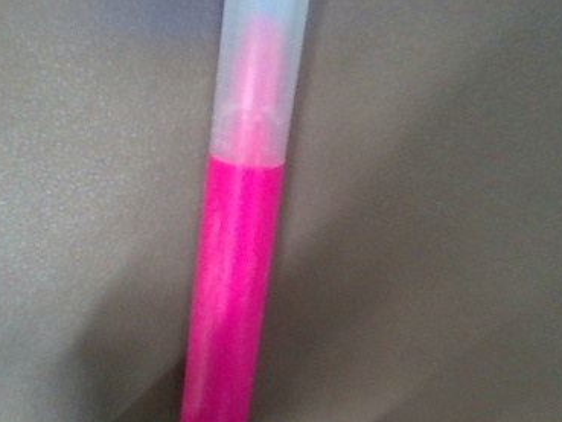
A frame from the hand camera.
**In this picture, how far from the camera is the spot at pixel <376, 386>?**
14.0 centimeters.

**In this picture, how far from the camera is the spot at pixel <264, 303>?**
13.5 centimeters.

**In this picture, how far from the camera is the spot at pixel <317, 211>?**
12.9 centimeters.

**In this picture, how far from the camera is the spot at pixel <501, 310>?**
13.5 centimeters.

**In this picture, how far from the camera is the spot at pixel <436, 52>?**
12.1 centimeters.

**In this picture, how far from the camera is the spot at pixel <172, 209>?**
12.9 centimeters.

